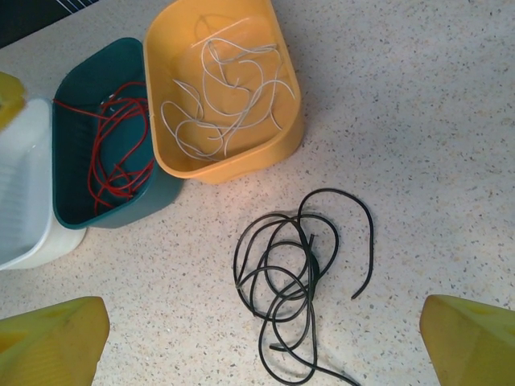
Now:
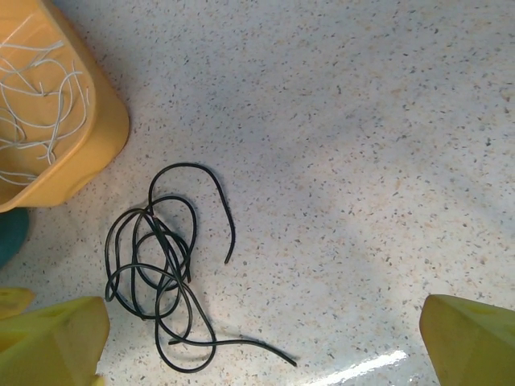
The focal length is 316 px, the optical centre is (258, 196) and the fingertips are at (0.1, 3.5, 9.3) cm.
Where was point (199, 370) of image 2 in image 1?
[290, 384]
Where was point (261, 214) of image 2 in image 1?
[405, 268]
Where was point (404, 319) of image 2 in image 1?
out of view
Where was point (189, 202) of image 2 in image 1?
[335, 228]
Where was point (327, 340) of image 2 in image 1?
out of view
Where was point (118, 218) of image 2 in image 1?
[262, 216]
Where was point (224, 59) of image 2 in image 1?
[415, 110]
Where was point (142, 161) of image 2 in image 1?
[301, 174]
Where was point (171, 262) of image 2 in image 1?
[307, 276]
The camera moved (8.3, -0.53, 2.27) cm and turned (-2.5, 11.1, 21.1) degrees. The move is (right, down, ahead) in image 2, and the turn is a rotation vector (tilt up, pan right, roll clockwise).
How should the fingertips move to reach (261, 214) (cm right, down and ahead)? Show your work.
Match in image 1: (405, 268)
Lens distortion: small
Without the rotation = (405, 268) rotated by (2.5, -11.1, -21.1) degrees = (349, 207)
Shift in x = 349 - 261 = 88 px
Pixels from centre = 349 - 258 = 91 px
Depth = (focal length * move right - pixels from centre * move ahead) / shift = (316 * 8.3 - 91 * 2.27) / 88 = (2622.8 - 206.57) / 88 = 2416.23 / 88 = 27.5 cm
Right of the camera = (x - centre x) * depth / focal length = (261 - 258) * 27.5 / 316 = 0.3 cm
Down from the camera = (y - centre y) * depth / focal length = (214 - 196) * 27.5 / 316 = 1.6 cm
From the fingertips = (right, down, depth) - fingertips = (0.3, 1.6, 27.5) - (0.1, 3.5, 9.3) = (0.2, -1.9, 18.2) cm
Is that point where the fingertips would close? no
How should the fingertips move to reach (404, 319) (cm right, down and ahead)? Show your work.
Match in image 1: out of view, so can't triangulate
Depth: about 23.5 cm
Right of the camera: about 11.0 cm
Down from the camera: about 9.3 cm
From the fingertips = (right, down, depth) - fingertips = (11.0, 9.3, 23.5) - (0.1, 3.5, 9.3) = (10.9, 5.8, 14.2) cm
Is that point where the fingertips would close? no
